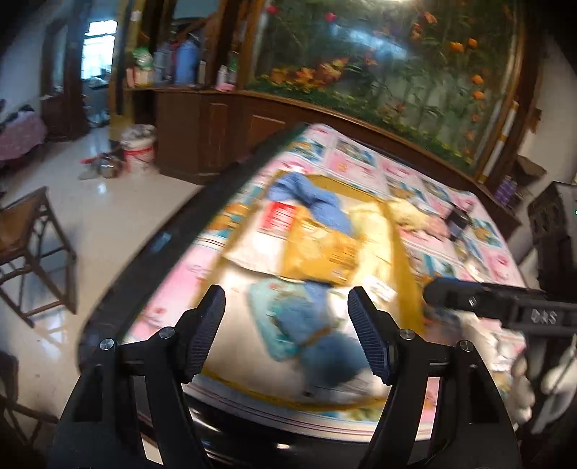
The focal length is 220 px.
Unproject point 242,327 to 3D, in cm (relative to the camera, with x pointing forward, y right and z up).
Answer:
(17.6, -3.7, -7.8)

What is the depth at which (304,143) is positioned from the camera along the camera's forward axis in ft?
1.696

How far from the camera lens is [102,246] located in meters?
1.001

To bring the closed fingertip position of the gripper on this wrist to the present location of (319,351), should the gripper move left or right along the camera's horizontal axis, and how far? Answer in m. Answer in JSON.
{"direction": "right", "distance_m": 0.028}

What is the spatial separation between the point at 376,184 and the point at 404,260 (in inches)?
11.56

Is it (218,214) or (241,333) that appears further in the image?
(218,214)

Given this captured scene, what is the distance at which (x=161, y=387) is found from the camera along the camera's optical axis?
4.5 cm

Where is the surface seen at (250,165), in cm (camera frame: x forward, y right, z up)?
(39.6, -6.6, 13.1)

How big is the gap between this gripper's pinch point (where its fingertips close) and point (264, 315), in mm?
59

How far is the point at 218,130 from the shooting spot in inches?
54.65

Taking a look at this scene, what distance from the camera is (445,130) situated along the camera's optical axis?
111.1cm

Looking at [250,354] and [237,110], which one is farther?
[237,110]

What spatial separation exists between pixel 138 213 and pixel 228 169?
1243 mm

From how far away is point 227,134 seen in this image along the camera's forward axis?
4.727 ft

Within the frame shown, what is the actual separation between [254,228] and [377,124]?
1382mm

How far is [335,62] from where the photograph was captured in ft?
3.376

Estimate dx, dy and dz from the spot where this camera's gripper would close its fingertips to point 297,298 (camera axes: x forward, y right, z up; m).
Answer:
(0.063, 0.011, -0.021)

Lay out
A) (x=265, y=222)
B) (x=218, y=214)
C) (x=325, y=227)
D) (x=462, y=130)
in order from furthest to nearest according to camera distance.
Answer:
(x=462, y=130), (x=218, y=214), (x=265, y=222), (x=325, y=227)

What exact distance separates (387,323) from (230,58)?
66.69 inches

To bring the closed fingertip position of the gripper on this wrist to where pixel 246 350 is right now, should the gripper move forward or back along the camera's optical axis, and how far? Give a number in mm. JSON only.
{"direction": "forward", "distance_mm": 31}

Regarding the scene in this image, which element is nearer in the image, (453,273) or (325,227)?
(325,227)

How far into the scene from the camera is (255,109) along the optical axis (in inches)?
50.86

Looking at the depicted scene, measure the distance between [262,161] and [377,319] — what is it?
1.277 feet

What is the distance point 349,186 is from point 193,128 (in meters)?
1.395

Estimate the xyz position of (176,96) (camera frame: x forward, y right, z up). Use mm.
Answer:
(1163, -750, 959)

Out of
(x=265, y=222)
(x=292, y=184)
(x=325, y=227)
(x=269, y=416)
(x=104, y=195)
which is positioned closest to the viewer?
(x=269, y=416)

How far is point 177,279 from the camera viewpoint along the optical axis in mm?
200
